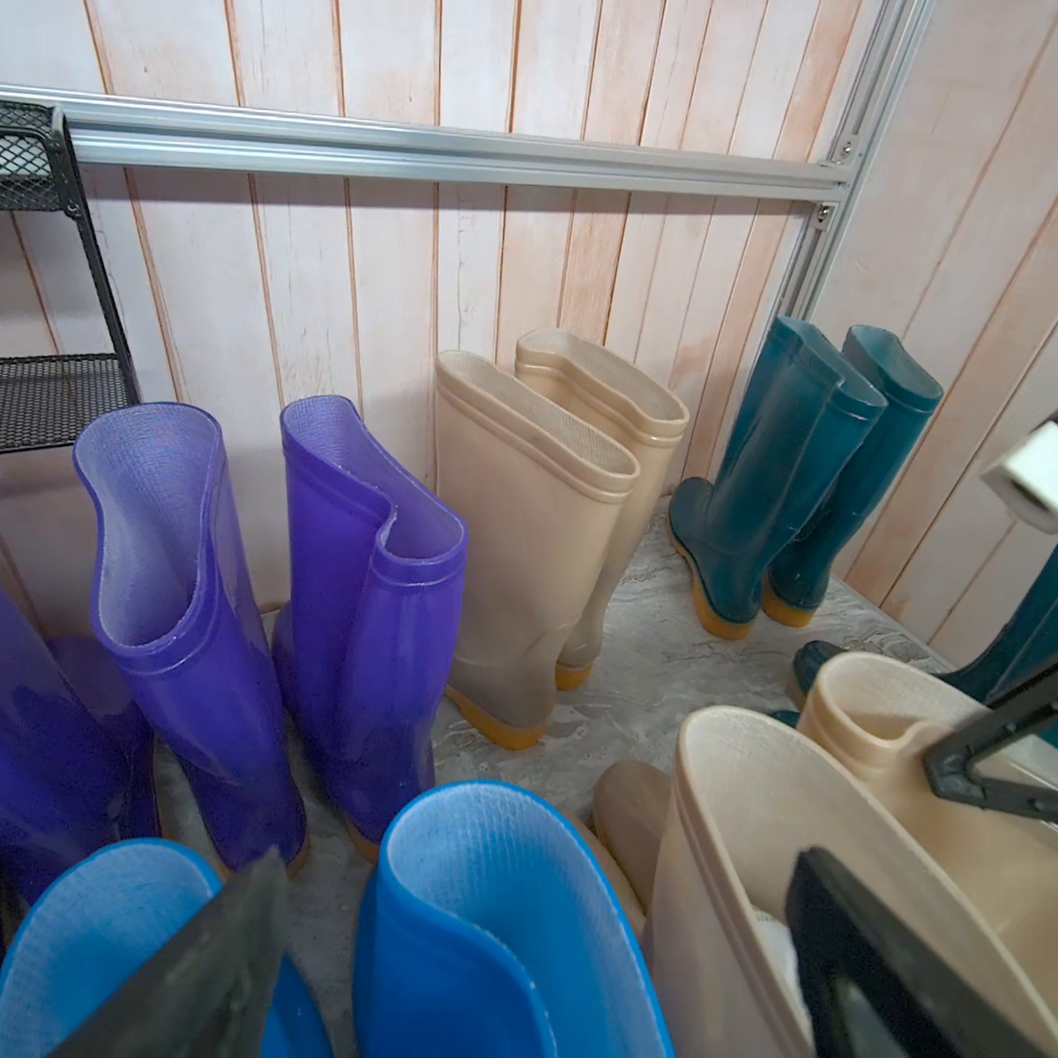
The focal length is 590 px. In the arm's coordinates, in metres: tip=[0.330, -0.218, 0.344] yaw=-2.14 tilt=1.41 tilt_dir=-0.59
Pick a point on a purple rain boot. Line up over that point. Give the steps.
Purple rain boot: at (368, 622)
Going straight down, the gripper lands at: (504, 1042)
Error right in the picture ≈ -0.067 m
Error up in the picture ≈ 0.152 m
Picture right, in the arm's axes = (cos(yaw), sin(yaw)) = (cos(-2.14), sin(-2.14)) = (-0.539, -0.842)
Picture up, in the arm's axes = (-sin(yaw), cos(yaw)) = (0.842, -0.539)
Move = error right × picture right + error up × picture up = -0.067 × (-0.539, -0.842) + 0.152 × (0.842, -0.539) = (0.164, -0.026) m
Goal = tip + move = (0.330, -0.218) + (0.164, -0.026) = (0.494, -0.244) m
Length of the move = √(0.164² + (-0.026)²) = 0.166 m
Lined up to begin with (within 0.02 m)? 0.166 ≥ 0.02, so no
